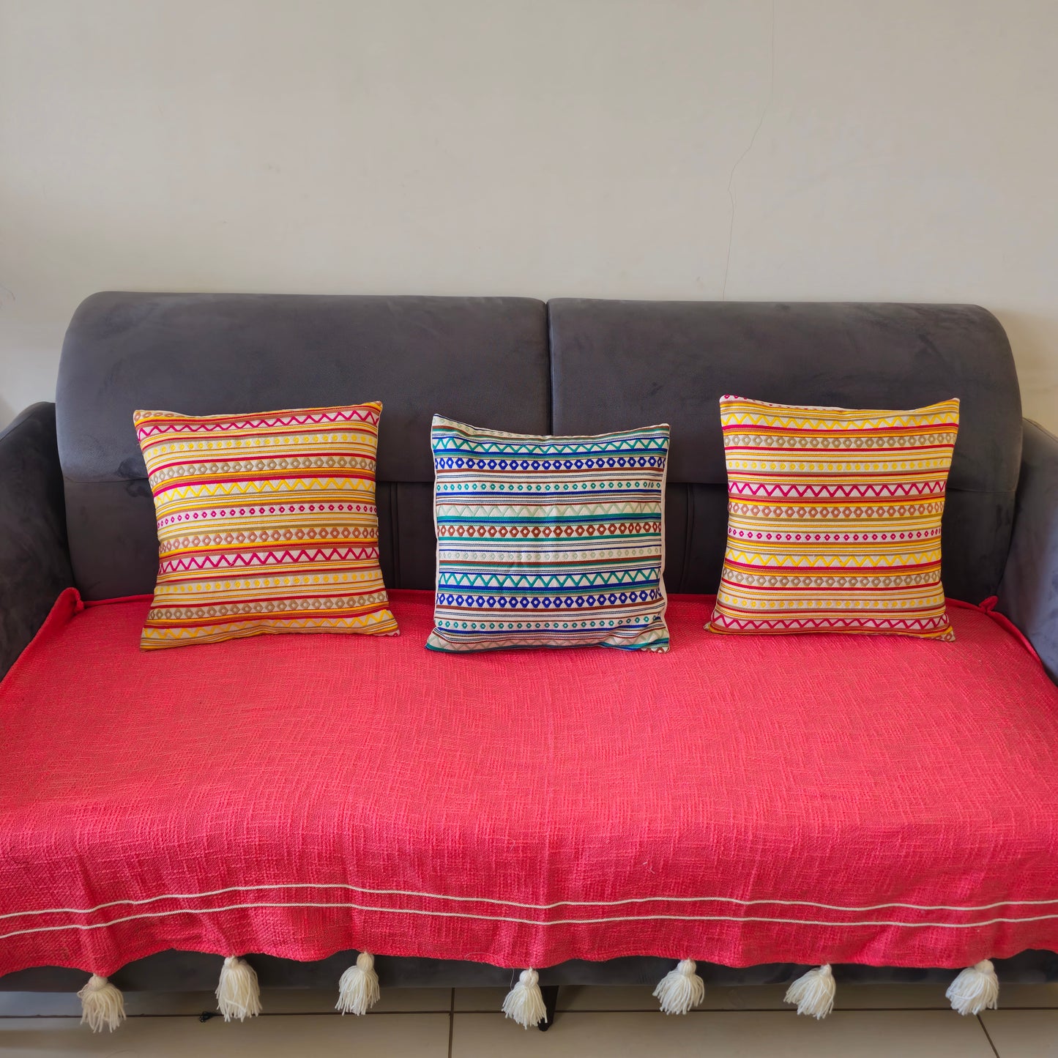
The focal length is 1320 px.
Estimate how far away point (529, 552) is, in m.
2.135
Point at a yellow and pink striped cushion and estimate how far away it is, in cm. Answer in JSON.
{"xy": [264, 525], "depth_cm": 213.9}
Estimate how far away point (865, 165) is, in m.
2.406
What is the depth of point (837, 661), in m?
2.159
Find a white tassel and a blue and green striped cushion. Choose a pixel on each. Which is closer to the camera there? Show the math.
White tassel: at (359, 986), depth ≈ 189.6 cm
Blue and green striped cushion: at (549, 539), depth ≈ 213.6 cm
Comparison: 189.6 < 213.6
Closer: white tassel
